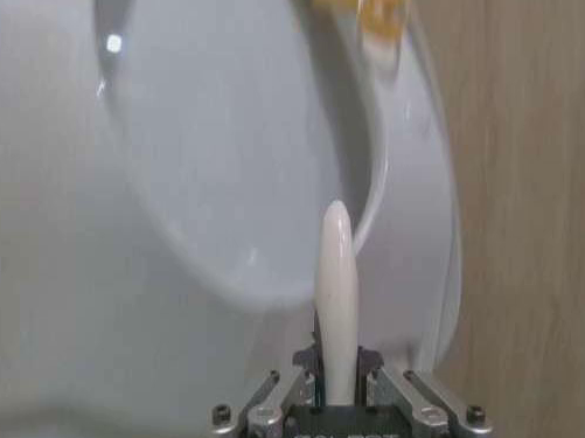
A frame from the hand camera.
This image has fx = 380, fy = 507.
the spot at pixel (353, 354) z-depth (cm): 18.4
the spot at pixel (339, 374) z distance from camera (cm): 18.1
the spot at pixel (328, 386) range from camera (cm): 18.0
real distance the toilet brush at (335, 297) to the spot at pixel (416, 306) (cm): 14.3
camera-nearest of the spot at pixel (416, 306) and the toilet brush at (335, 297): toilet brush at (335, 297)
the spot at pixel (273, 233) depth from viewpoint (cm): 33.1
